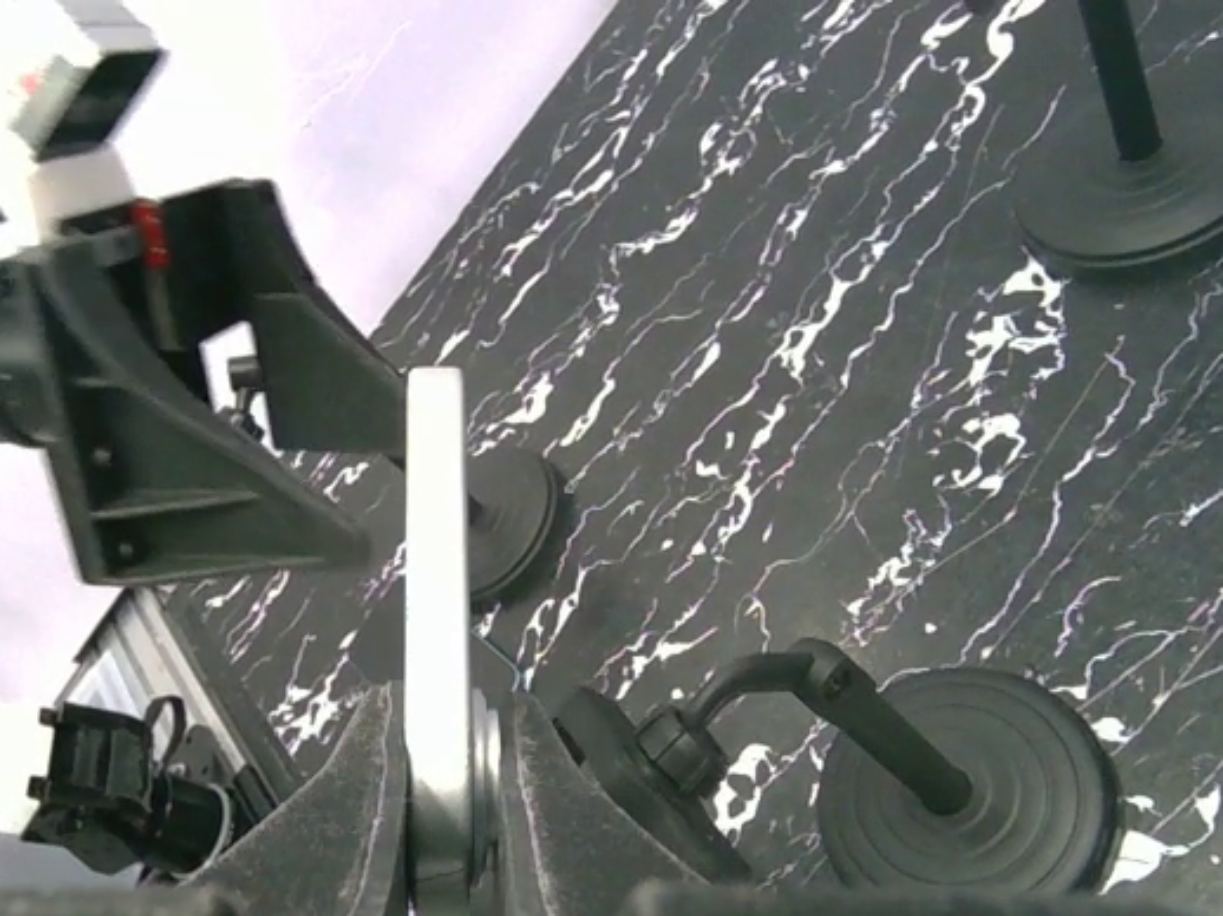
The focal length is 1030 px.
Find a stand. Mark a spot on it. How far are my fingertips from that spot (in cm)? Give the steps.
Where the fingertips would meet: pixel (460, 714), depth ≈ 14.9 cm
Stand: pixel (1127, 206), depth ≈ 45.7 cm
Ahead = object depth − fingertip depth = 45.7 − 14.9 = 30.8 cm
Right of the fingertips ≈ 29.8 cm
Down from the fingertips ≈ -18.8 cm
Total distance = √(ahead² + right² + down²) = √(30.8² + 29.8² + (-18.8)²) = 46.8 cm
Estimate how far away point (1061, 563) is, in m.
0.426
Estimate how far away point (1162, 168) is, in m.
0.453
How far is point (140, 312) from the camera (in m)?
0.343
